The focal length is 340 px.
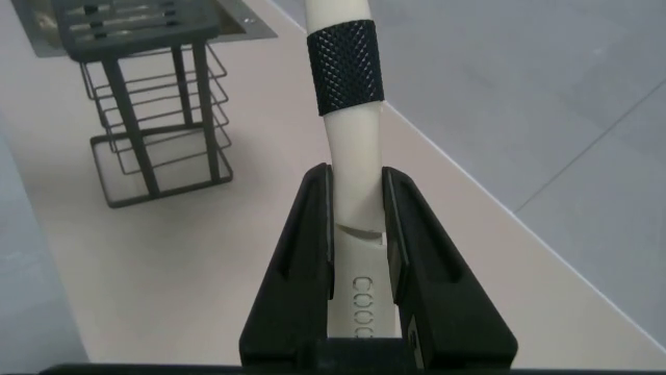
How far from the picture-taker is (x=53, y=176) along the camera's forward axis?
0.384m

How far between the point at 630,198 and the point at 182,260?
1.797 ft

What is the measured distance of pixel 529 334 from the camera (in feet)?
1.477

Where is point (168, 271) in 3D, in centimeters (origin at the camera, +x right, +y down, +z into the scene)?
(-17.3, 8.8, 35.9)

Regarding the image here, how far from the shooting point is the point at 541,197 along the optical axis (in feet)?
1.681

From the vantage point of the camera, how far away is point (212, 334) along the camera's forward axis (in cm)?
33.4

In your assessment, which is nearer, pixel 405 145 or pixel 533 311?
pixel 533 311

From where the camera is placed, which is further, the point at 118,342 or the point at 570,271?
the point at 570,271

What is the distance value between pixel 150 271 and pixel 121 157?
0.161 m

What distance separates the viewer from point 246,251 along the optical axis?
402mm

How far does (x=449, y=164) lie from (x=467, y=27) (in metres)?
0.219

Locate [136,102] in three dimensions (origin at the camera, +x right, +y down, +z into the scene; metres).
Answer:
(-0.285, -0.124, 0.496)

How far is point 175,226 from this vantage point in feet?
1.290

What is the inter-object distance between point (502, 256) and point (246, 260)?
0.372m

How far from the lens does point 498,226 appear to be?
0.542 m

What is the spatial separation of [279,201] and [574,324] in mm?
442

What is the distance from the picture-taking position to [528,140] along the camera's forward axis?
0.499 meters

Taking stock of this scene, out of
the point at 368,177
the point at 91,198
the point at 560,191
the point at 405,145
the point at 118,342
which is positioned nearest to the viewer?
the point at 368,177

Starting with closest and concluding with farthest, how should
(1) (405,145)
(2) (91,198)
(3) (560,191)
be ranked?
(2) (91,198) → (3) (560,191) → (1) (405,145)

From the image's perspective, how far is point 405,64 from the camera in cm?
60.9

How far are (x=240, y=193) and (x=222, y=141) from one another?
0.335ft

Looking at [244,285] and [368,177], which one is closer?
[368,177]

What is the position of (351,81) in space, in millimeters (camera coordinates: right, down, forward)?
(6, -31, 101)
